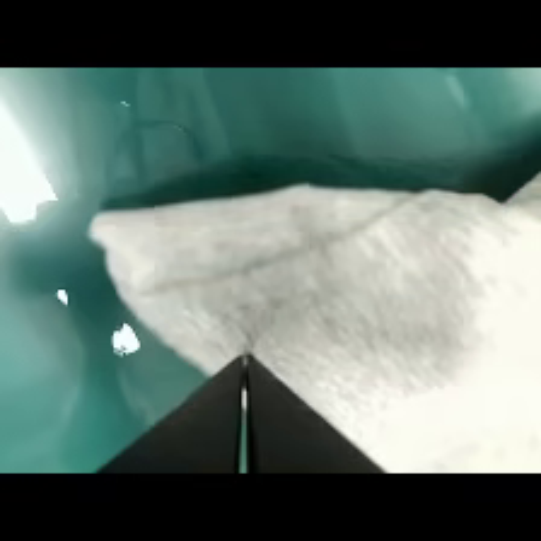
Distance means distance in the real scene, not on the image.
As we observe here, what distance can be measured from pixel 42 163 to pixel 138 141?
0.093 ft

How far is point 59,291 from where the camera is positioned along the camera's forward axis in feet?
0.590

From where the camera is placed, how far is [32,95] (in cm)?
16.0

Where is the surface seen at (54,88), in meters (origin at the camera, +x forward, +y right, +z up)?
(0.160, -0.055, 0.053)

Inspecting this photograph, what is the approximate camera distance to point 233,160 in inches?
7.15

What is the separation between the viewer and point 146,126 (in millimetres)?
170

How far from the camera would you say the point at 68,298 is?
0.595 feet

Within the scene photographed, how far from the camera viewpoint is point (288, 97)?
180mm

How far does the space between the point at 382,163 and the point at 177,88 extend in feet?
0.240

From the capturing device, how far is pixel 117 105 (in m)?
0.166

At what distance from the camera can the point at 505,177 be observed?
209mm

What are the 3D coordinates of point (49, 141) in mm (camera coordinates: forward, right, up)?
(165, -58, 39)

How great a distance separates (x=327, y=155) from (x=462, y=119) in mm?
50

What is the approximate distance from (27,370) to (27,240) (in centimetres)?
4.4

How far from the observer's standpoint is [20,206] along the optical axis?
0.169m

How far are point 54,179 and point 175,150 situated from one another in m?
0.036

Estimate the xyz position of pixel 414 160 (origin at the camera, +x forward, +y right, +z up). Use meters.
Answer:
(0.199, 0.056, 0.041)

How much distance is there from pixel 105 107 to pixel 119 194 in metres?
0.025
